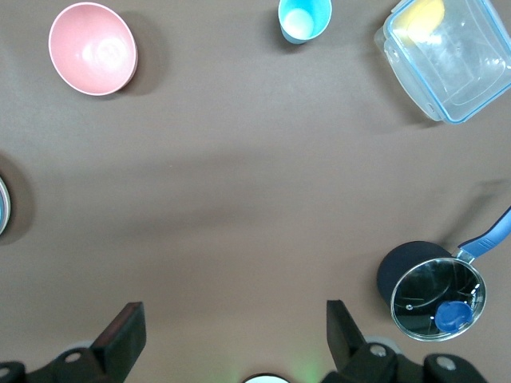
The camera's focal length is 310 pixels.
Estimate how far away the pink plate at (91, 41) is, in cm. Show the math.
Real size ~ 13.7 cm
Opposite edges: (62, 78), (122, 19)
Size in pixels = sqrt((122 - 62)**2 + (78 - 19)**2) = 84 px
Distance from the camera = focal length * real size / size in pixels = 310 * 13.7 / 84 = 50.6 cm
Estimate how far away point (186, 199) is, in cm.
59.6
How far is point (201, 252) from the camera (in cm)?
62.2
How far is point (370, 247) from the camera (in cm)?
61.9
